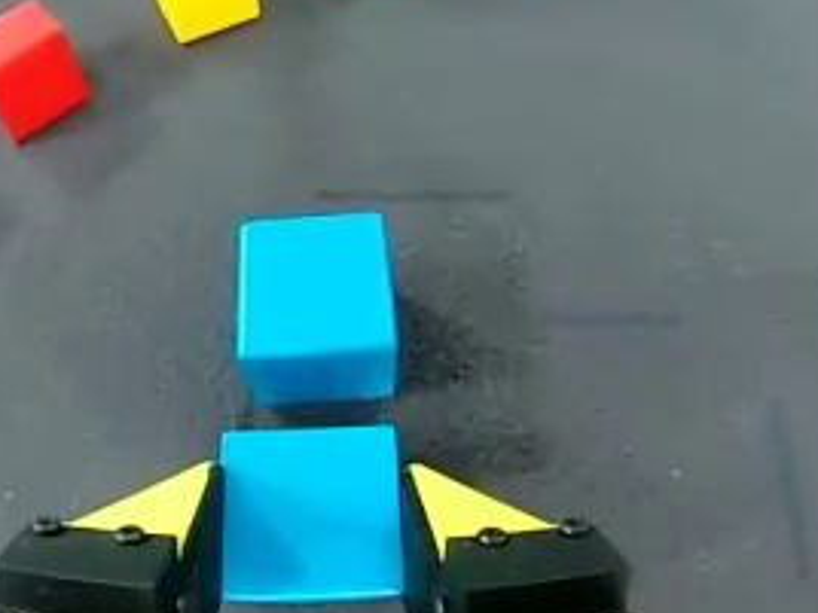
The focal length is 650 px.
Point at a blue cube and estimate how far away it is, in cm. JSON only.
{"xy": [315, 312], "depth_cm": 12.1}
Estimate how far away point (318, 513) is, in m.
0.096
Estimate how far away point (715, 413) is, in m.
0.132
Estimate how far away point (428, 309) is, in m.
0.153
